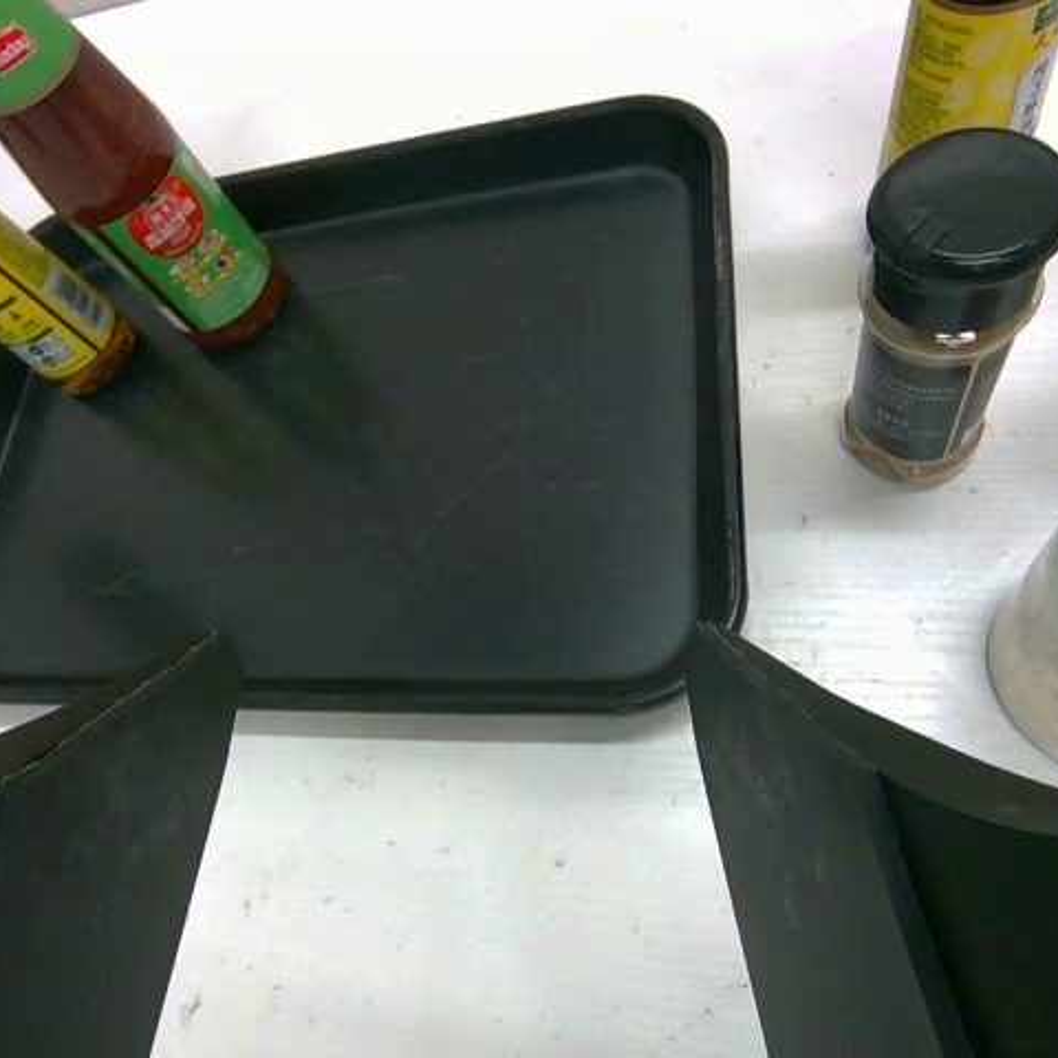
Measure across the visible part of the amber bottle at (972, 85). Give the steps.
Physical size ~ 3.9 cm
Edge pixels: (897, 71), (1044, 99)
Size in pixels = sqrt((1044 - 897)**2 + (99 - 71)**2) = 150 px
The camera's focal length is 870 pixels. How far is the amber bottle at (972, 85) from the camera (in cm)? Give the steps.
Depth = focal length * physical size / size in pixels = 870 * 3.9 / 150 = 22.6 cm
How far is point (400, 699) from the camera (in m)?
0.27
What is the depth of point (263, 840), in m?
0.29
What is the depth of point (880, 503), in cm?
27.0
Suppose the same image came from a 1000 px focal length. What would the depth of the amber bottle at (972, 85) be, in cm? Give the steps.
Depth = focal length * physical size / size in pixels = 1000 * 3.9 / 150 = 26.0 cm
